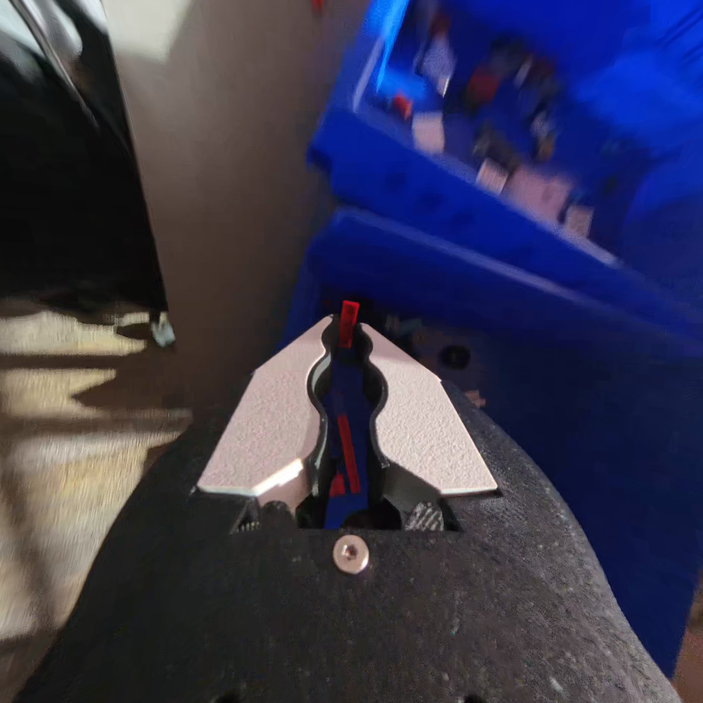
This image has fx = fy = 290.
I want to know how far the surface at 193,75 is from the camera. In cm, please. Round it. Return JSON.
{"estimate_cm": 21}
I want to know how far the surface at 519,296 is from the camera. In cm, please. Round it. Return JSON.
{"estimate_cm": 17}
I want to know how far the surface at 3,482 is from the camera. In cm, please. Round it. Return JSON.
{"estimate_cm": 90}
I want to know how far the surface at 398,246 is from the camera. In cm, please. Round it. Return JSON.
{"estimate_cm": 15}
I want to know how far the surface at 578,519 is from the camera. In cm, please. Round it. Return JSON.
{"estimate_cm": 25}
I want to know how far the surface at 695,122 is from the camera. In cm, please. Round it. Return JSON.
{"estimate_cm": 25}
